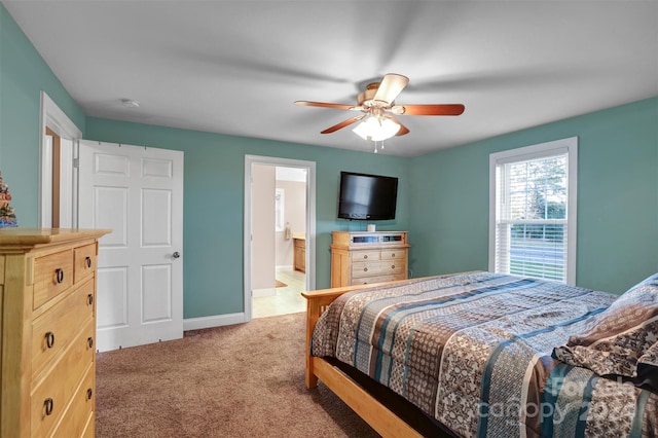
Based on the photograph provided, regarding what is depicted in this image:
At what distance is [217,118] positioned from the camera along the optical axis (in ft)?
10.8

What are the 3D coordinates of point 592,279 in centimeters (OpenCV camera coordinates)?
(259, 59, 306)

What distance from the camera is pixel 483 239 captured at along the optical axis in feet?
13.4

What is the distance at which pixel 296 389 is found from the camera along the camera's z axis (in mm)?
2361

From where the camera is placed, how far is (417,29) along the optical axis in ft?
5.75

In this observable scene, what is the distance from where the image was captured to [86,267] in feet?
4.24

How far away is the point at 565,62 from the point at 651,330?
1.82m

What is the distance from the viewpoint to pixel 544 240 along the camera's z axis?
3.51m

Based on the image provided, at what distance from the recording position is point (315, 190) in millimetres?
4477

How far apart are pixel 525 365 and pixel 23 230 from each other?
1.74 meters

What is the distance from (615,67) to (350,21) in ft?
6.34

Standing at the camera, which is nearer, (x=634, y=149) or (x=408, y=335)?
(x=408, y=335)

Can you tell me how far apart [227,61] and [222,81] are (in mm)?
339

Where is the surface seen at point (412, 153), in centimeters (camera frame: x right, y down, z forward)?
(135, -105, 500)

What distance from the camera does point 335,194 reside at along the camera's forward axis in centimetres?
463

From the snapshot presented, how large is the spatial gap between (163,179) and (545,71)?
356 cm

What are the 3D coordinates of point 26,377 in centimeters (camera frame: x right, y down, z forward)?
(-75, 39, 77)

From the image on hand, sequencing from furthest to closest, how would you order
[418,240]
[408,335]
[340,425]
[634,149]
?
1. [418,240]
2. [634,149]
3. [340,425]
4. [408,335]

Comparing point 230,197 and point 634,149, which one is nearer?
point 634,149

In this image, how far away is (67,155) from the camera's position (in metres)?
2.93

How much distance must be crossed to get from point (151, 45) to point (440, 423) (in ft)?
8.65

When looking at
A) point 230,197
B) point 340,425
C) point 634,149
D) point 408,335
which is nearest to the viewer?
point 408,335

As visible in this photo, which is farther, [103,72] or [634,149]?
[634,149]
